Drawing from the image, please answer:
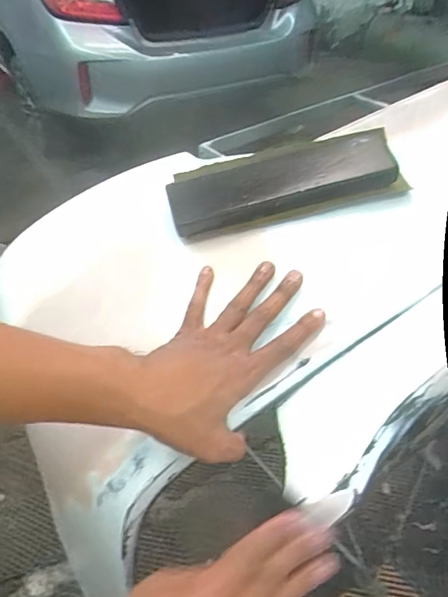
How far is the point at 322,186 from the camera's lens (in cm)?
46.5

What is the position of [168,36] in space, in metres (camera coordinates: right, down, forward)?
(-0.243, -1.158, 2.061)

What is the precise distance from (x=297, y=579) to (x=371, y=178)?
36.0 cm

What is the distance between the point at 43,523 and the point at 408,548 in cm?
96.0

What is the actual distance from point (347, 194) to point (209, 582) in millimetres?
358

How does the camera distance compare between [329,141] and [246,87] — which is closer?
[329,141]

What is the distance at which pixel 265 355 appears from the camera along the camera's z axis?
397 mm

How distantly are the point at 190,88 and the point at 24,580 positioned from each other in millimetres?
2002

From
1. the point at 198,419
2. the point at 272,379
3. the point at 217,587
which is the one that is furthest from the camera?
the point at 272,379

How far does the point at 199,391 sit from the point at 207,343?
55 millimetres

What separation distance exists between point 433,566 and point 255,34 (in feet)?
7.689

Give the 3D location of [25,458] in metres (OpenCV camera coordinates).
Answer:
(-0.593, 0.477, 1.395)

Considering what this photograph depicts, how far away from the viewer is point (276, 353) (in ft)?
1.314

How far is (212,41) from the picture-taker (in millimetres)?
2149

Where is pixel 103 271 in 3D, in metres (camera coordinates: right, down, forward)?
(-0.176, -0.039, 0.681)

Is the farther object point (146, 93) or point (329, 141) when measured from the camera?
point (146, 93)

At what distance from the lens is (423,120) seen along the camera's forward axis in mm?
539

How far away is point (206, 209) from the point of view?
45.4 centimetres

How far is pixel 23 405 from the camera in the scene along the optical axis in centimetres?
29.3

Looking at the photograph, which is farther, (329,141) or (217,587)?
(329,141)

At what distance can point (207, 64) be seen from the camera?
217.7 cm

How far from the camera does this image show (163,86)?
2.093 metres

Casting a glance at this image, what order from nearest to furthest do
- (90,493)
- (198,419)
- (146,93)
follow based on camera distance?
1. (198,419)
2. (90,493)
3. (146,93)
